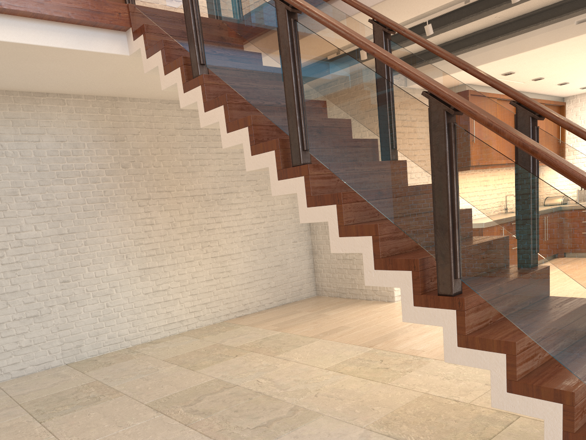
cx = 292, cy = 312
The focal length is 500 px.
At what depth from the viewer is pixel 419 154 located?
2491 mm

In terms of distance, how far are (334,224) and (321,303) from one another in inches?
175

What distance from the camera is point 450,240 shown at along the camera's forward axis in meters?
2.43

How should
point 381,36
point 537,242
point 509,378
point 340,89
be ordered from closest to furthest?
1. point 537,242
2. point 509,378
3. point 340,89
4. point 381,36

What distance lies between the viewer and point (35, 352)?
5.34 m

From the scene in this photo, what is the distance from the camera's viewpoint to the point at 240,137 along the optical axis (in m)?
3.44

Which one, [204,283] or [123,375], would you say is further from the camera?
[204,283]

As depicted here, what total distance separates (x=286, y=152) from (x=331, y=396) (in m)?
1.81

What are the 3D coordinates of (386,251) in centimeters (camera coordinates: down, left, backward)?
(-35, -52, -279)

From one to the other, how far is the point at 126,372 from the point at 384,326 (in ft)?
9.27

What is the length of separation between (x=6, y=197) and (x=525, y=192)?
4885mm

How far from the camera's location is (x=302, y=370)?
448 centimetres

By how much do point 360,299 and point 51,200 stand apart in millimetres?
4206

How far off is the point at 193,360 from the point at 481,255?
11.5 ft

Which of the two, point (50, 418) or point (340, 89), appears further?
point (50, 418)

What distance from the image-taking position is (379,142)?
266 centimetres

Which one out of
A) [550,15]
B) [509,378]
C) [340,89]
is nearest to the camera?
[509,378]

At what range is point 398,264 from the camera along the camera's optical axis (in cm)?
268

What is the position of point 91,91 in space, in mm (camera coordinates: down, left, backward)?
(-2367, 2155, -5345)

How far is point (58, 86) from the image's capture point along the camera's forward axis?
4998 millimetres

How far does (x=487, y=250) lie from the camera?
233cm

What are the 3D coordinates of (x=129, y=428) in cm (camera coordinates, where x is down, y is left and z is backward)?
(84, 119, -362)

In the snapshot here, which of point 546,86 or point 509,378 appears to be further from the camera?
point 546,86
